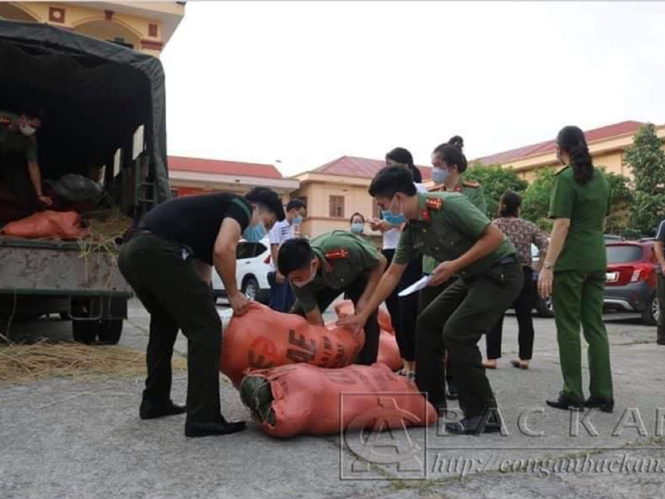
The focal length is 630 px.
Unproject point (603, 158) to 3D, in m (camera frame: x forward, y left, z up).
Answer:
(34.39, -14.82, 4.99)

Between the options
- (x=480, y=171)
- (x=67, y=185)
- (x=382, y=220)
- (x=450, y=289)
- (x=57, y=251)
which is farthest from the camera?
(x=480, y=171)

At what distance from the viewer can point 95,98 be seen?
6.69m

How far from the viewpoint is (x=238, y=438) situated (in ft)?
9.83

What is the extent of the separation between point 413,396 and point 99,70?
4.47 m

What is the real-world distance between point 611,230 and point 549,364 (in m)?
25.5

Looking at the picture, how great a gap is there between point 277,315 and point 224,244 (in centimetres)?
59

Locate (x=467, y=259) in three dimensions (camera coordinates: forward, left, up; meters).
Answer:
(3.05, -0.66, -0.05)

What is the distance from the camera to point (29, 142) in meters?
6.46

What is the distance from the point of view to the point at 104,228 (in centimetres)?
606

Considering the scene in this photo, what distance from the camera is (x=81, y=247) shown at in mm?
5478

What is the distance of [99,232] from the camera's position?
590cm

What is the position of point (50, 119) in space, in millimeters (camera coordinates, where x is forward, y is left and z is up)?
(7195, 3201, 1470)

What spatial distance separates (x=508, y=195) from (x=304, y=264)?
271 cm

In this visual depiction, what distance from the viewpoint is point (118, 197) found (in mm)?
6835

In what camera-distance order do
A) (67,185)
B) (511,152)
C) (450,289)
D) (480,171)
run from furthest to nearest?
(511,152) → (480,171) → (67,185) → (450,289)

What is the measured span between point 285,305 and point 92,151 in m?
3.08

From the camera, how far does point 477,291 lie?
320 centimetres

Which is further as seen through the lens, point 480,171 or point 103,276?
point 480,171

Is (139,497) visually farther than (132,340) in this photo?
No

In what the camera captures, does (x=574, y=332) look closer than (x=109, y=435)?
No

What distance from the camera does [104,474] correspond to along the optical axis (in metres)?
2.47

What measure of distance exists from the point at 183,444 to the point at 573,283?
234cm
